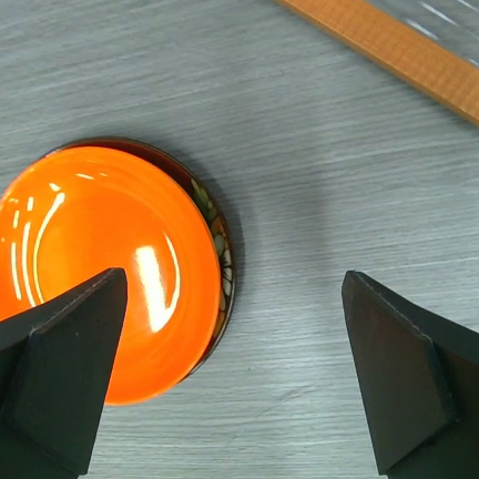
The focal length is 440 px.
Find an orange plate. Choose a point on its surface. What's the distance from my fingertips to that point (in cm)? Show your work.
Where the fingertips would meet: at (231, 280), depth ≈ 14.9 cm
Orange plate: at (89, 211), depth ≈ 25.5 cm
Ahead = object depth - fingertip depth = 25.5 - 14.9 = 10.6 cm
Right of the fingertips ≈ -8.6 cm
Down from the fingertips ≈ -2.8 cm
Straight-line distance = √(ahead² + right² + down²) = √(10.6² + (-8.6)² + (-2.8)²) = 13.9 cm
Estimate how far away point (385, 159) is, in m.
0.237
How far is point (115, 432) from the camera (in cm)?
29.3
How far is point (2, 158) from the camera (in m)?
0.287
